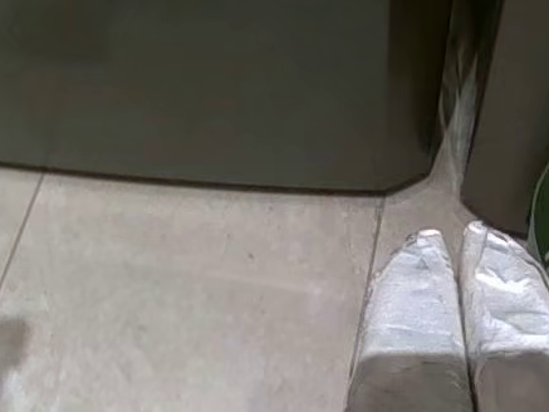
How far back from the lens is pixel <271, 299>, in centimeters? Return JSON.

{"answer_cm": 75.2}

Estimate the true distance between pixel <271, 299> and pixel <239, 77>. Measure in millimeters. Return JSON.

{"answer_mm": 212}

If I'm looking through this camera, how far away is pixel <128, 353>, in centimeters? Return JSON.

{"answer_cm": 73.8}

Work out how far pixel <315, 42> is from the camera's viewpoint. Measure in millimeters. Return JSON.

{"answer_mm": 603}

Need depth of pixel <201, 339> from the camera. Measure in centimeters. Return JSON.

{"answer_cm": 73.9}

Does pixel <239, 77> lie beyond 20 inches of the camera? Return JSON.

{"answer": true}

